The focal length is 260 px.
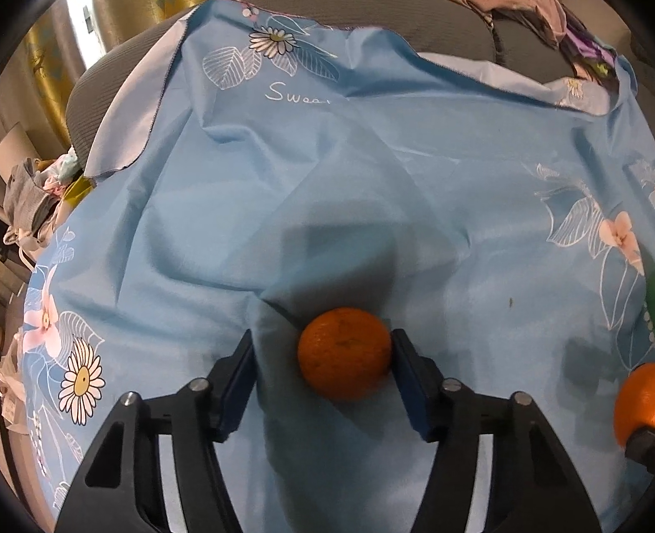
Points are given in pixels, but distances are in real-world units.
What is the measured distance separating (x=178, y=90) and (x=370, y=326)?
0.35 metres

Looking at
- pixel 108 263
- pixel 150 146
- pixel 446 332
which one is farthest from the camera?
pixel 150 146

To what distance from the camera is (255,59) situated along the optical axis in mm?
237

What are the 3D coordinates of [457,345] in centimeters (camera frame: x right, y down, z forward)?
(7.2, 4.3, 12.4)

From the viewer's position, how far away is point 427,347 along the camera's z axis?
0.411ft

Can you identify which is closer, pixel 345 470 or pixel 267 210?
pixel 345 470

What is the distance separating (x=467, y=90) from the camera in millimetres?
296

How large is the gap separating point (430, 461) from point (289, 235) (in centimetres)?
14.2

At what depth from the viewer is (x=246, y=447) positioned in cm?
7.9

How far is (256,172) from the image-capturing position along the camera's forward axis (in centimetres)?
19.6

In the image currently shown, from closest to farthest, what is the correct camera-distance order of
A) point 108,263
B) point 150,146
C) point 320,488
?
1. point 320,488
2. point 108,263
3. point 150,146

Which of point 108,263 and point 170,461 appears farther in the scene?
point 108,263

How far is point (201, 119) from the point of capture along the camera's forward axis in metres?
0.22

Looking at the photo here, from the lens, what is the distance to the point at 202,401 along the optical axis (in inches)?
2.62

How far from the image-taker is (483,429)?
60mm

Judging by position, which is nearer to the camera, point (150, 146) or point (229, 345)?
point (229, 345)

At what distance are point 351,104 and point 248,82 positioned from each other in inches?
5.27

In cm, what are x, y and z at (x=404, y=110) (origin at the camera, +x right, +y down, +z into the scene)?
(9.3, -18.8, 25.9)

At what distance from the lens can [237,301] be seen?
0.358 ft

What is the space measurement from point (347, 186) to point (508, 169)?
6.97 inches

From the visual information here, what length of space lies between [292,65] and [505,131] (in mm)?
287

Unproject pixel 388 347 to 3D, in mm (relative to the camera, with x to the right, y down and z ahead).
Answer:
(26, 34, 103)

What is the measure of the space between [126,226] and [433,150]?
0.28 m
